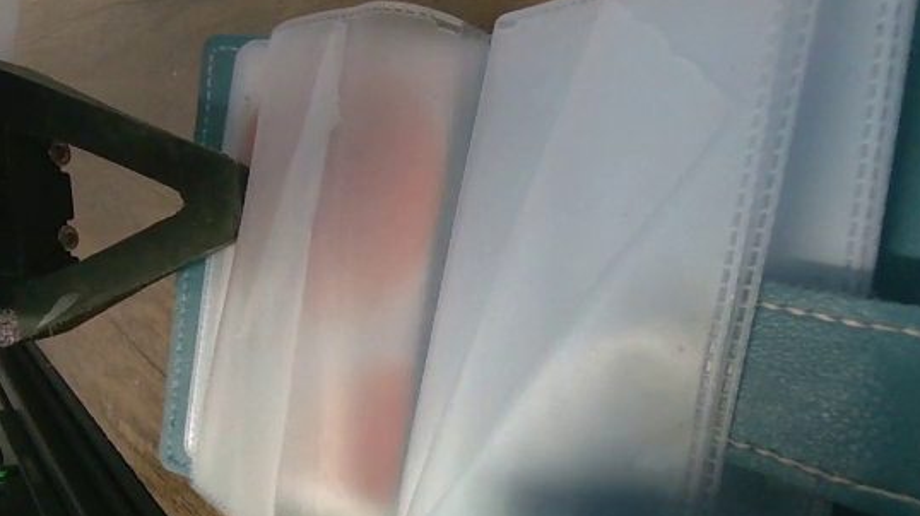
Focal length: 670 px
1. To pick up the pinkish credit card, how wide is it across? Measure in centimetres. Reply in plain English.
The real width of the pinkish credit card is roughly 2.2 centimetres.
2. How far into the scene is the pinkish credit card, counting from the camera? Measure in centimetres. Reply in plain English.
The z-distance from the camera to the pinkish credit card is 12.2 centimetres.
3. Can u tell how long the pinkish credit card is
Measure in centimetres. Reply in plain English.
The longest side of the pinkish credit card is approximately 7.9 centimetres.
